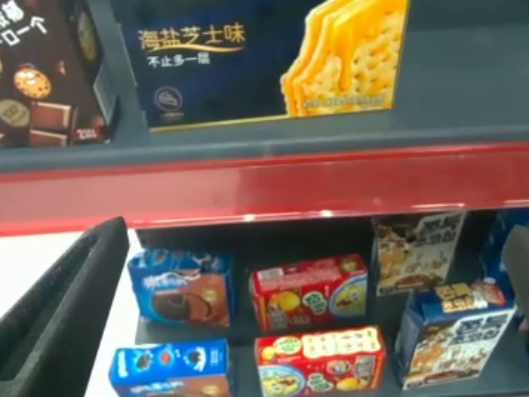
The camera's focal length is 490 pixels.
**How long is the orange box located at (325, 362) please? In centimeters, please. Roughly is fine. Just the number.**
14

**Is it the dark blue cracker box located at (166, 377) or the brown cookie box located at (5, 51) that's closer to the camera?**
brown cookie box

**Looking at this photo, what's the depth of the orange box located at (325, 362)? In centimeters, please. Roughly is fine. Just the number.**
53

